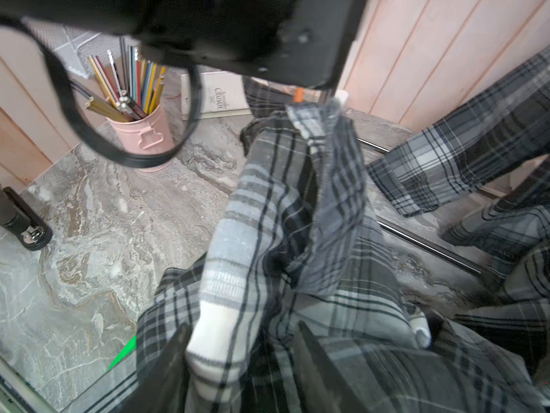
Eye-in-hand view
Q1. Please tell me the depth of the surface at column 196, row 166 as seen from the camera. In centimeters, please. Answer in JSON.
A1. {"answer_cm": 45.7}

Q2. how much further is the surface at column 49, row 327 than the surface at column 250, row 161 from the cam
In centimeters, please. Answer in JSON.
A2. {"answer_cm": 17.6}

Q3. Is it the surface at column 393, row 56 or the surface at column 29, row 324 that's closer to the camera? Answer in JSON.
A3. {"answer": "surface at column 29, row 324"}

